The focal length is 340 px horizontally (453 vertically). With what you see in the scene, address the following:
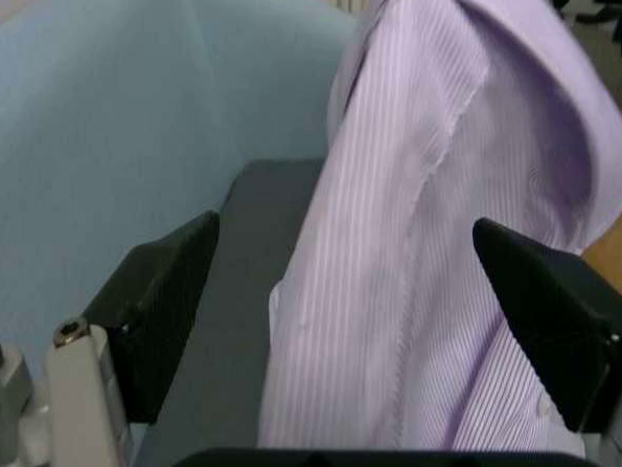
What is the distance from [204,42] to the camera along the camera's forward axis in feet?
2.130

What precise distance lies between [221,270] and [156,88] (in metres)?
0.274

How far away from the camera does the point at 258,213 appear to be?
74.4cm

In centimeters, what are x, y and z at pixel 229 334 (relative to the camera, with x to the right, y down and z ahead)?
(-14.5, 13.5, 60.7)

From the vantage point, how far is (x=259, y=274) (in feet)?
2.173

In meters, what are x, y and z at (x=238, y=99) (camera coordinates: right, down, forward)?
(-0.155, -0.215, 0.728)

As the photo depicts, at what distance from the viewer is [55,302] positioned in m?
0.421

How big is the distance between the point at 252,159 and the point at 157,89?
0.291 m

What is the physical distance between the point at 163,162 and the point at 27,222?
23.0cm

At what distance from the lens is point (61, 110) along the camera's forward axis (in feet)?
1.362

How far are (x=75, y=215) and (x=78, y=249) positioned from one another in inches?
1.34

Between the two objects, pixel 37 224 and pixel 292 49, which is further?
pixel 292 49

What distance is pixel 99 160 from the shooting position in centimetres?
46.5

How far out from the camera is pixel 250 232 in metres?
0.716

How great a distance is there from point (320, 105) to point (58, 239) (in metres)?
0.494

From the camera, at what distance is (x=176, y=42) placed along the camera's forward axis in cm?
60.1

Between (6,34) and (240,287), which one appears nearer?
(6,34)

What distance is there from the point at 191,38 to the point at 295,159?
29.7 cm

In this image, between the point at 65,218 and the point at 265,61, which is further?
the point at 265,61

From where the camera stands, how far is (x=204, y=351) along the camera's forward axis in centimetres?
59.7

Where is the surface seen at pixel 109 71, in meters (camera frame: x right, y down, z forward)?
(-0.285, -0.171, 0.478)
